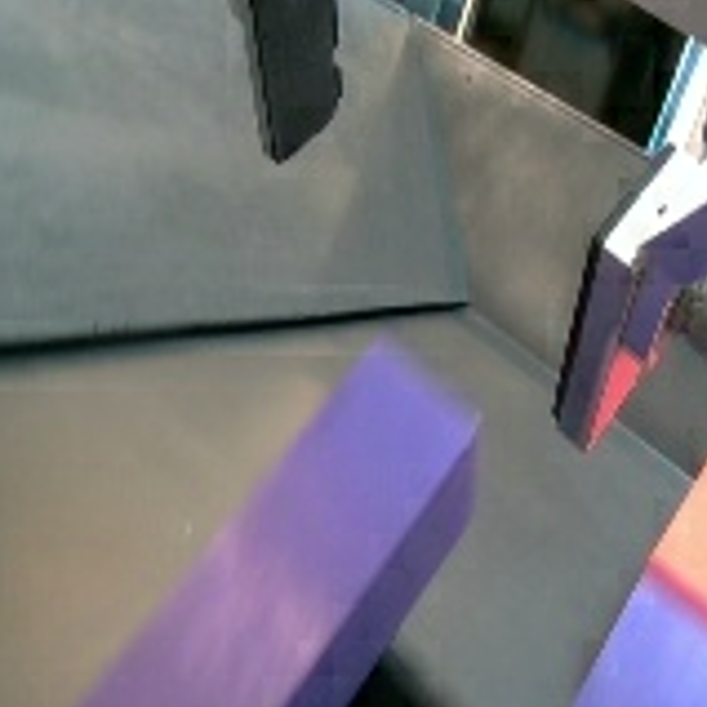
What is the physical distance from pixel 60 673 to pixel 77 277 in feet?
0.52

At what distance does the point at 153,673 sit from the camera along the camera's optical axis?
0.430 feet

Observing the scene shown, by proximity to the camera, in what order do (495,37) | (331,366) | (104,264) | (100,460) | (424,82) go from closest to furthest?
(100,460) < (104,264) < (331,366) < (424,82) < (495,37)

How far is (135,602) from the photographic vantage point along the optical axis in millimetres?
213

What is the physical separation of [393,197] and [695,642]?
0.44 meters

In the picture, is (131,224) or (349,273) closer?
(131,224)

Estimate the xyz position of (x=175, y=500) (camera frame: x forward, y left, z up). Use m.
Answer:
(0.258, 0.065, -0.041)

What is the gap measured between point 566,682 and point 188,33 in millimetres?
322

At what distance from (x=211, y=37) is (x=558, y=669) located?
1.054ft

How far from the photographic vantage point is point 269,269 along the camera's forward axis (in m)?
0.41

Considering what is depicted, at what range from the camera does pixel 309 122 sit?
0.551 ft

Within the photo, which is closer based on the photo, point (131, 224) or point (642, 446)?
point (131, 224)

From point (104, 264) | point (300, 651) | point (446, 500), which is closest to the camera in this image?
point (300, 651)

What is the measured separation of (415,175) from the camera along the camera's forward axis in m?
0.58

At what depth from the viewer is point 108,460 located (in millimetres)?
260

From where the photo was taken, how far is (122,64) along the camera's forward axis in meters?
0.36

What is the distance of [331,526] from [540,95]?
50.3 cm

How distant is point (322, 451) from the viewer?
0.15 meters

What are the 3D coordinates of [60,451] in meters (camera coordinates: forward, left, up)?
(0.254, 0.105, -0.027)

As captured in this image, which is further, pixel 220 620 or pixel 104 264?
pixel 104 264

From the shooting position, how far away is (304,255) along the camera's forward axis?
0.44 m

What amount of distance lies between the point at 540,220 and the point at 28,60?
15.46 inches

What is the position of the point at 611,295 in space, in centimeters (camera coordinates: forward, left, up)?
(10.9, -4.1, 0.7)
